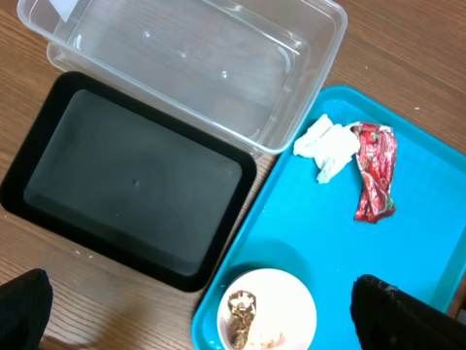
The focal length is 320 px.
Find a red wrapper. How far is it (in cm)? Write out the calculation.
Pixel: (375, 135)
Opposite edges: (373, 125), (377, 220)
Apparent size = √((377 - 373)² + (220 - 125)²) = 95 px
Real size ≈ 12.9 cm
Distance from the camera = focal length · real size / apparent size = 320 · 12.9 / 95 = 43.5 cm
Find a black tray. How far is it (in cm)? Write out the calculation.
Pixel: (125, 180)
Opposite edges: (28, 134), (230, 230)
Apparent size = √((230 - 28)² + (230 - 134)²) = 224 px
Real size ≈ 28.0 cm
Distance from the camera = focal length · real size / apparent size = 320 · 28.0 / 224 = 40.0 cm
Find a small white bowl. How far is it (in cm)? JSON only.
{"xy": [284, 301], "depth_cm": 40.0}
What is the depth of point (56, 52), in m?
0.412
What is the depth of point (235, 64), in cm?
43.5
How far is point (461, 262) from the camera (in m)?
0.437
